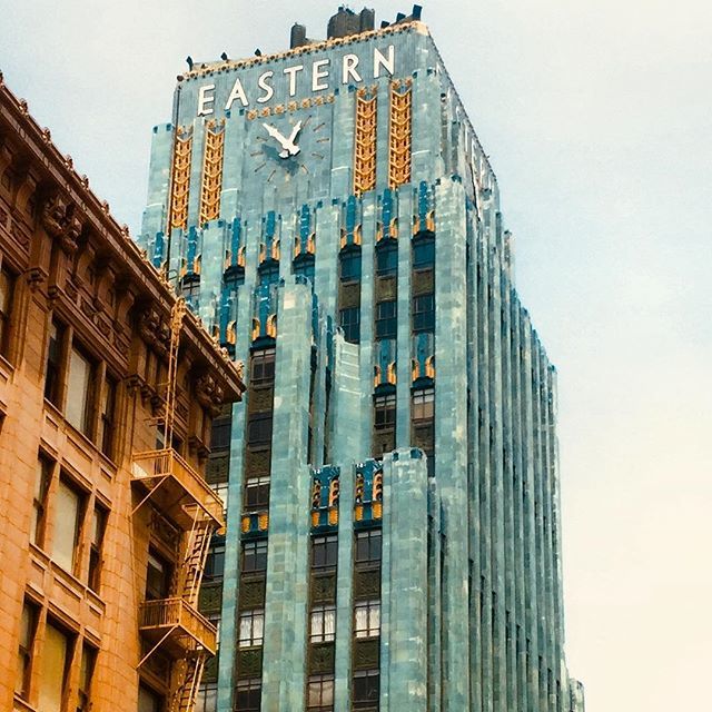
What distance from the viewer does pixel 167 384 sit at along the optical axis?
50812 millimetres

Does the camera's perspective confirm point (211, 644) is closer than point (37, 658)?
No

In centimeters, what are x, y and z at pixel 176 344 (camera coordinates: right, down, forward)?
(-524, -34, 5091)

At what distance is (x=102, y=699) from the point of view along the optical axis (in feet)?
144

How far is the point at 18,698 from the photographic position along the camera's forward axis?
4025 centimetres

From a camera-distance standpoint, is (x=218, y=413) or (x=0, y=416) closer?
(x=0, y=416)

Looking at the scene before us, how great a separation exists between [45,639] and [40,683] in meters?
1.12

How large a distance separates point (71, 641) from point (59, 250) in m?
10.3

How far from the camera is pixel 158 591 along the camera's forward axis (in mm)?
48938

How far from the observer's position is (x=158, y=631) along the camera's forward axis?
46938mm

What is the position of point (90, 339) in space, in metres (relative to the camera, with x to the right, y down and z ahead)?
(-7.17, -0.44, 47.16)

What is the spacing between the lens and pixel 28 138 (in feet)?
144

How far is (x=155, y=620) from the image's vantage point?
1855 inches

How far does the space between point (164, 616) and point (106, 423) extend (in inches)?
217

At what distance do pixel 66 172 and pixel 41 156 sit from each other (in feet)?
3.68

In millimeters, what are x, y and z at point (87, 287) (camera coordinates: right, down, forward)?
(-7315, -1863, 47500)

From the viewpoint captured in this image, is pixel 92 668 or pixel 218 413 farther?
pixel 218 413

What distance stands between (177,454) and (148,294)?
15.3 feet

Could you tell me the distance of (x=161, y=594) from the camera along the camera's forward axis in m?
49.0

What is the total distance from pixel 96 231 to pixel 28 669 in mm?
12314

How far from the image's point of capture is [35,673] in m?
41.1
